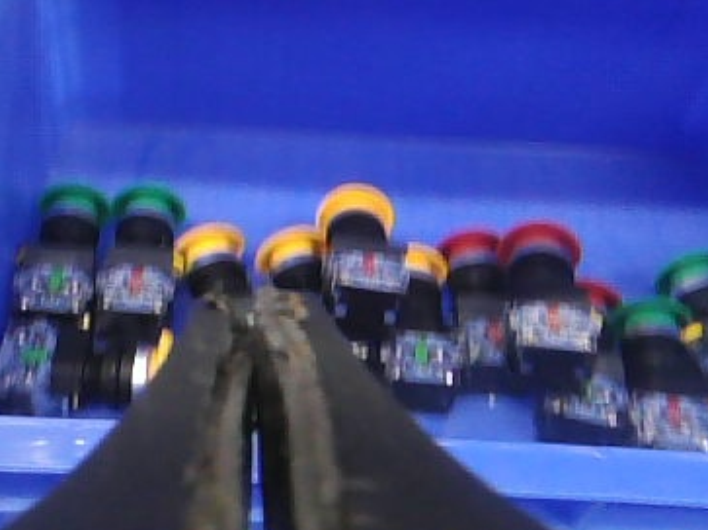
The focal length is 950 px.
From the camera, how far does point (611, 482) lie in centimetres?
25.7

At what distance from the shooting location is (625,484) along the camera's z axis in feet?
0.845

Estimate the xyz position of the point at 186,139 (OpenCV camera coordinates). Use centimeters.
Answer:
(-9.9, -7.4, 55.5)

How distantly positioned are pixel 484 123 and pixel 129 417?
0.495 metres

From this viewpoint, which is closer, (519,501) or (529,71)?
(519,501)

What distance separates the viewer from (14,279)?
434mm

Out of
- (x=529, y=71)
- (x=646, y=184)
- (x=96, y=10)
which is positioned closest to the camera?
(x=96, y=10)

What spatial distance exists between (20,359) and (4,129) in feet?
0.334

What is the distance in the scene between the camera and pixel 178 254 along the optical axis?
464mm

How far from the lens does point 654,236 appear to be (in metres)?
0.551

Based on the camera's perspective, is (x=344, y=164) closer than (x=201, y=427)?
No

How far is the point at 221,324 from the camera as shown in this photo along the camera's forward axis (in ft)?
0.393

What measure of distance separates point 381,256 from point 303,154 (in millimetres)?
136

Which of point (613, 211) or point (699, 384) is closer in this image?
point (699, 384)

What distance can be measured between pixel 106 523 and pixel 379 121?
503 mm

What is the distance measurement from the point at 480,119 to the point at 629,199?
0.094 meters

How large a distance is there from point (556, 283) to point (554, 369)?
4.1 centimetres

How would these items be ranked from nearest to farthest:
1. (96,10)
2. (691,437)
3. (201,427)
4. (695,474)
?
(201,427), (695,474), (691,437), (96,10)

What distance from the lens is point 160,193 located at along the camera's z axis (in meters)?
0.478

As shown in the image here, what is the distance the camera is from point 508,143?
0.582m

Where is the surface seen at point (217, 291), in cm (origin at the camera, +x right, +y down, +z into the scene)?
(-6.4, 1.3, 45.1)

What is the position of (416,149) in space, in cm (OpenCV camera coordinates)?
(3.7, -6.9, 57.5)

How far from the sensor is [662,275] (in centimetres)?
50.1
